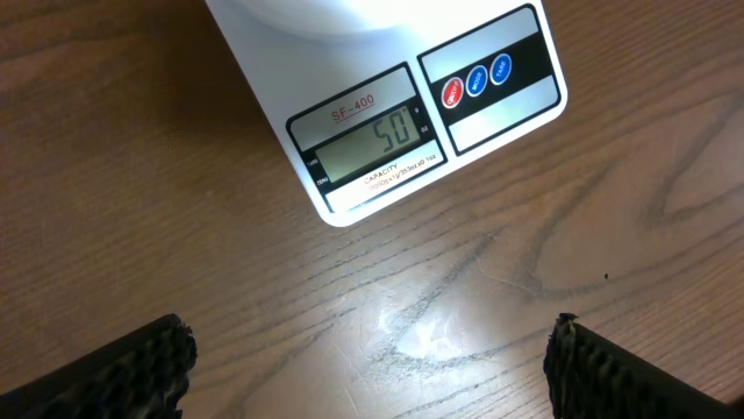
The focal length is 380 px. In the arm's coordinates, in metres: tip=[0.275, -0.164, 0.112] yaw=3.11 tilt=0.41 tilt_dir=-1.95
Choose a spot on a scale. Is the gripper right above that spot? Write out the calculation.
Scale: at (395, 116)
Going straight down, the gripper lands at: (342, 254)
Gap right in the picture: about 0.025 m
Gap up in the picture: about 0.074 m
Picture right, in the arm's axes = (cos(yaw), sin(yaw)) = (cos(3.11), sin(3.11)) = (-1.000, 0.032)
Picture up, in the arm's axes = (-sin(yaw), cos(yaw)) = (-0.032, -1.000)
Move = gap right * picture right + gap up * picture up = 0.025 * (-1.000, 0.032) + 0.074 * (-0.032, -1.000) = (-0.027, -0.073) m
New position = tip + move = (0.275, -0.164) + (-0.027, -0.073) = (0.248, -0.237) m
Distance to move = sqrt((-0.027)^2 + (-0.073)^2) = 0.078 m
Lined up (within 0.02 m)? 0.078 >= 0.02, so no
